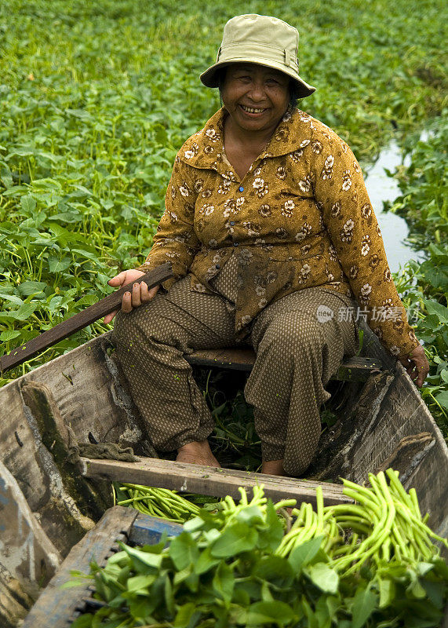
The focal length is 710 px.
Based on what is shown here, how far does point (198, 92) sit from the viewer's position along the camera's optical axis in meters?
6.12

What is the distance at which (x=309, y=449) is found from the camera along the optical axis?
7.19ft

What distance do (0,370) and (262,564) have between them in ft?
3.62

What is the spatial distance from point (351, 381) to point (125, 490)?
0.88m

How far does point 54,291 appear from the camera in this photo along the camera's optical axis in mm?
3061

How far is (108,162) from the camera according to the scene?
14.0ft

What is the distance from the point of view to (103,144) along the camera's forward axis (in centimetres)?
489

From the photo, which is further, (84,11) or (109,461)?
(84,11)

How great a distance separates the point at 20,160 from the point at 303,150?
94.5 inches

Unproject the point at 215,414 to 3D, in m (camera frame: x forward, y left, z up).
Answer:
(2.71, 0.03, -0.38)

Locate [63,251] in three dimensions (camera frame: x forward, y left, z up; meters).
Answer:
(3.22, 0.73, 0.28)

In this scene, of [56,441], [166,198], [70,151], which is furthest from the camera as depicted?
[70,151]

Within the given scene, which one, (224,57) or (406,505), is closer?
(406,505)

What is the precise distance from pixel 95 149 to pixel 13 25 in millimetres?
4870

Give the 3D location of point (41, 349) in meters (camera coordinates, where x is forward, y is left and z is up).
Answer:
(2.17, 0.56, -0.11)

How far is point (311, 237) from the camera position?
2.36m

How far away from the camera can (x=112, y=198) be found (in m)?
4.06

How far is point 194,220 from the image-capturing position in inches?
98.0

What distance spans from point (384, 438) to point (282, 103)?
3.67 feet

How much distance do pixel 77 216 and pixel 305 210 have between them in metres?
1.54

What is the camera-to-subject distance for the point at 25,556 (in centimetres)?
171

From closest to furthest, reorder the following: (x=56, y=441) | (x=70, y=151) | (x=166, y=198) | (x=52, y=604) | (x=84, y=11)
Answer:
(x=52, y=604) → (x=56, y=441) → (x=166, y=198) → (x=70, y=151) → (x=84, y=11)

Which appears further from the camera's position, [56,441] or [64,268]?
[64,268]
